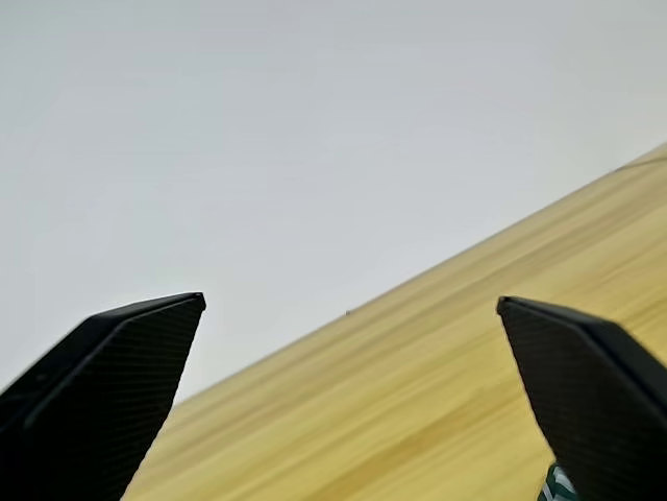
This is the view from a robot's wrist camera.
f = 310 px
depth from camera for the point at x=449, y=333
Report lengths in metres.
=> approx. 0.521 m
What is the depth value of the point at x=418, y=420, in metres?
=> approx. 0.371 m
Range to the point at x=210, y=32, in metres?
=> approx. 0.713 m
Can you tell how far the point at x=156, y=223 is from the camera, in metres?
=> approx. 0.768 m
Farther one, the point at x=164, y=469 or the point at x=504, y=422?
=> the point at x=164, y=469
depth of the point at x=212, y=65
Report lengths in metres.
=> approx. 0.726 m
